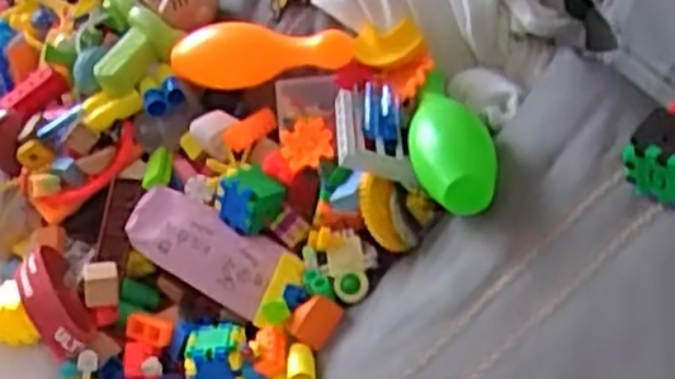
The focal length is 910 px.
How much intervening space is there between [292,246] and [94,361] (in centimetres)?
21.5

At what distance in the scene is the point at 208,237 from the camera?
2.769ft

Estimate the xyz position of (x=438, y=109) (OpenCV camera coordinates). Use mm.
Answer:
(85, -68, 786)

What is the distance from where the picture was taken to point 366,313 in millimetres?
764

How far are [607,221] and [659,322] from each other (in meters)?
0.088

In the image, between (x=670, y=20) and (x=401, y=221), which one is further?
(x=401, y=221)

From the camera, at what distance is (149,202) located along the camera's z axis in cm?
86.4

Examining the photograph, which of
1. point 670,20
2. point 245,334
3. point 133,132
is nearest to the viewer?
point 670,20

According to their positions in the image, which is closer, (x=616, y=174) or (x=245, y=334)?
(x=616, y=174)

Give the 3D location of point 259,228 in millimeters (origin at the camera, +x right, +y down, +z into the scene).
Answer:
(-74, 37, 848)

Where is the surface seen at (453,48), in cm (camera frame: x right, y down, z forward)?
(13.4, -16.5, 108.0)

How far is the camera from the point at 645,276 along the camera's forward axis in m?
0.640

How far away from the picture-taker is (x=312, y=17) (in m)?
0.917

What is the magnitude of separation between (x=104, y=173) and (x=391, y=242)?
0.319 meters

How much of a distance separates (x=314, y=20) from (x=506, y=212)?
31.1 cm

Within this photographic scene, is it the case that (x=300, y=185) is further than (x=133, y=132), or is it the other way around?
(x=133, y=132)

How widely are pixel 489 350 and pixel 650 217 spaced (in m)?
0.147

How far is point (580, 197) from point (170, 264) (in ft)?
1.235

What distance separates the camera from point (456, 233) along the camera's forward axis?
0.751m

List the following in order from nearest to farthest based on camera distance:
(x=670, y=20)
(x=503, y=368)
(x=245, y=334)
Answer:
(x=503, y=368) → (x=670, y=20) → (x=245, y=334)

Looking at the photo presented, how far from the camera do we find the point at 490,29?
2.785 feet

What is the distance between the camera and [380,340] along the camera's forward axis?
2.421ft

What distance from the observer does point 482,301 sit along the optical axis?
0.692 metres
